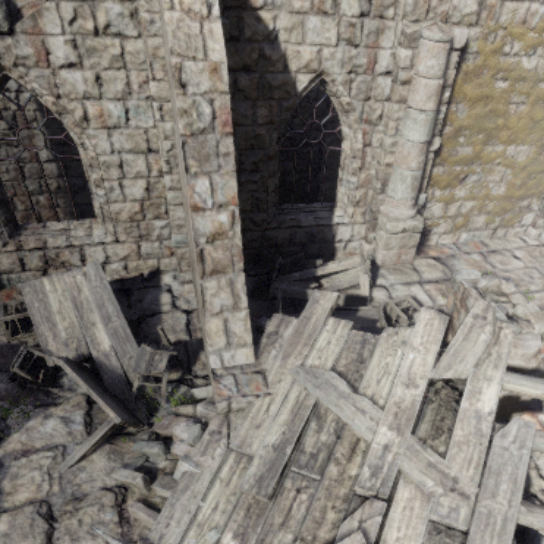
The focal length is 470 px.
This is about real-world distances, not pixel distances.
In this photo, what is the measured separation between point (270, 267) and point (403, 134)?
4140 millimetres

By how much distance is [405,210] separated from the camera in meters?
11.1

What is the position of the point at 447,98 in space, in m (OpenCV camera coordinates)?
(3.78, -3.60, 10.19)

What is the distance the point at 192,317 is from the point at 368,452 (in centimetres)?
526

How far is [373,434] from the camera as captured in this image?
6.12 metres

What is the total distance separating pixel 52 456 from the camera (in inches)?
290

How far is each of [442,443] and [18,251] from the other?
29.4ft

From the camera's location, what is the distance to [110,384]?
8.44 metres

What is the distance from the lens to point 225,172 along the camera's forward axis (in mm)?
7210

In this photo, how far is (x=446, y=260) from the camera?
1215 centimetres

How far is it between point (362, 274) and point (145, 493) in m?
6.44

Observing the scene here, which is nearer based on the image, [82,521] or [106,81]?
[82,521]

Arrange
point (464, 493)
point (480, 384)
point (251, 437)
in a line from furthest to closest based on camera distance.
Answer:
1. point (251, 437)
2. point (480, 384)
3. point (464, 493)

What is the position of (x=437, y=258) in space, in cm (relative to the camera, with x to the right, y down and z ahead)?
(443, -32, 1219)

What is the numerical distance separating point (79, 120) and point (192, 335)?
14.0ft

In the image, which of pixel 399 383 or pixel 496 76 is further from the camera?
pixel 496 76

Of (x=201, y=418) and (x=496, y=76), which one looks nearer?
(x=201, y=418)

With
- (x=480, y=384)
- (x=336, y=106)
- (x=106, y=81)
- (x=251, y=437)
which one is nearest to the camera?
(x=480, y=384)

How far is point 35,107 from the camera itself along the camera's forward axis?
497 inches

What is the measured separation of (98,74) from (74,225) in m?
3.13

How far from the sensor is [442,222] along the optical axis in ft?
40.6

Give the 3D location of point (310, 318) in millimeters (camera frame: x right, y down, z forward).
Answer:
(684, 836, 7999)

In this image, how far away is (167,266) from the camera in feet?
37.1
